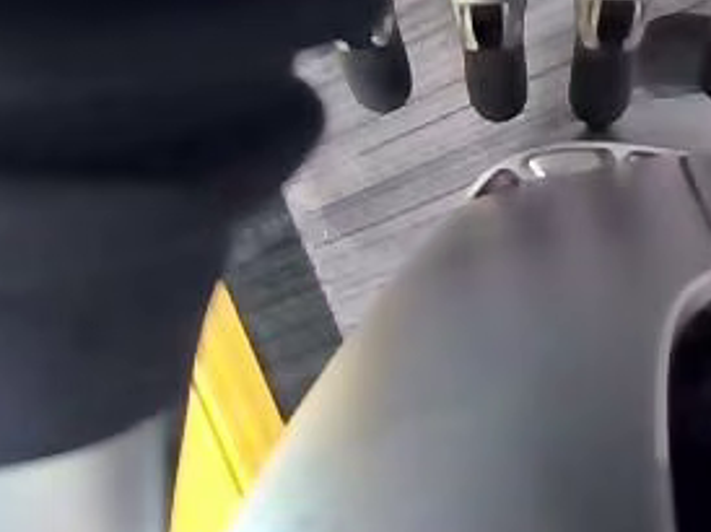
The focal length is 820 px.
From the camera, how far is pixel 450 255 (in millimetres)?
122

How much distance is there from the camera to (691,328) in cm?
9.7

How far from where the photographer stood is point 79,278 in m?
0.058

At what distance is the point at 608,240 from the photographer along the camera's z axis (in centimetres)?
11.2

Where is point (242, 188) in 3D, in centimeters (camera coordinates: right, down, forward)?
(-0.9, -0.6, 6.7)

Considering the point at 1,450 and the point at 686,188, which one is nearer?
the point at 1,450

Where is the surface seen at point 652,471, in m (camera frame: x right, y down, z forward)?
(0.029, 0.020, 0.078)

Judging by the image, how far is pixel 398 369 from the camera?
0.101 metres

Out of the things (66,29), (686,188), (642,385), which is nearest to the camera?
(66,29)

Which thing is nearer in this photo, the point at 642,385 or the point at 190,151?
the point at 190,151

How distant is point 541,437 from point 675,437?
0.019 metres

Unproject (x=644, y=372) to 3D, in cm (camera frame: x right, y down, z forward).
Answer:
(3.3, 1.2, 9.0)

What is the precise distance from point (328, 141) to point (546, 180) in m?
0.555

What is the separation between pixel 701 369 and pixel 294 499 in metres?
0.049

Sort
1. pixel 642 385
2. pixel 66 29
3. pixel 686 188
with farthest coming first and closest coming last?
1. pixel 686 188
2. pixel 642 385
3. pixel 66 29

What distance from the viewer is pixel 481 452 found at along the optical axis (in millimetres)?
84

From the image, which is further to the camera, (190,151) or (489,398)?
(489,398)

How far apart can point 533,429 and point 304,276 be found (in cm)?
62.4

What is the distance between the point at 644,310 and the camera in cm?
9.8

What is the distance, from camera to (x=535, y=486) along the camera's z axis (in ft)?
0.259

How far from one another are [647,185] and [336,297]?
585 millimetres

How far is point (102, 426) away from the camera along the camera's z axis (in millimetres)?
65
